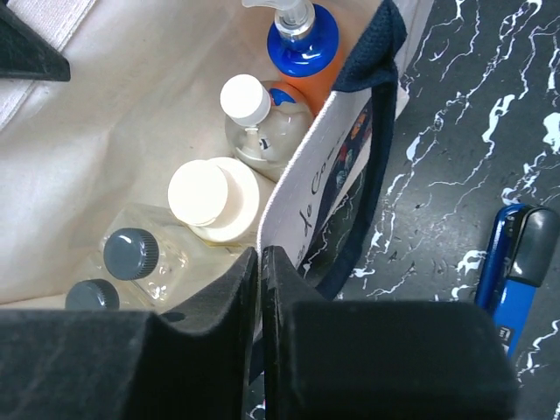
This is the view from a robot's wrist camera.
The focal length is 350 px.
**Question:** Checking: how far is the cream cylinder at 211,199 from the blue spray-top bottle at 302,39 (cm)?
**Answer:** 12.8

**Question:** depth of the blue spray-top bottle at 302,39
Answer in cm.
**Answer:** 23.8

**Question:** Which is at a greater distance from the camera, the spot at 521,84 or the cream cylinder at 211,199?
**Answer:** spot at 521,84

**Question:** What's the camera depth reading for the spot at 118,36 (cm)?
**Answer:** 21.2

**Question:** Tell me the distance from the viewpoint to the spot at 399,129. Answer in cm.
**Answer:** 36.3

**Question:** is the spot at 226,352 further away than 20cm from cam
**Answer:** No.

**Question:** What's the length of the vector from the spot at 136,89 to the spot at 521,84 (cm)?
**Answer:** 35.4

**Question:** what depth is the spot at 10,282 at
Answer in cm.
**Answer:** 24.0

